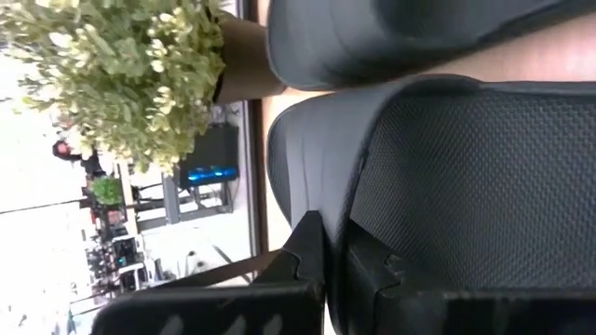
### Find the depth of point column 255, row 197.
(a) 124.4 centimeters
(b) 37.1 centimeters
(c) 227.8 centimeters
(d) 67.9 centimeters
b

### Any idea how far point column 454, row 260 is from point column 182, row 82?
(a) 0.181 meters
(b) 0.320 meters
a

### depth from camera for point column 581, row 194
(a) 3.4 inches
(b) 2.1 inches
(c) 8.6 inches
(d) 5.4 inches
a

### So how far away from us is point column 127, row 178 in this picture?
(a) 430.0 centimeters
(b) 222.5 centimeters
b

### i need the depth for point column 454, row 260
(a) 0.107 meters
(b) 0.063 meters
a

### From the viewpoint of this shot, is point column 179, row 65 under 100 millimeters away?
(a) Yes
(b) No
b

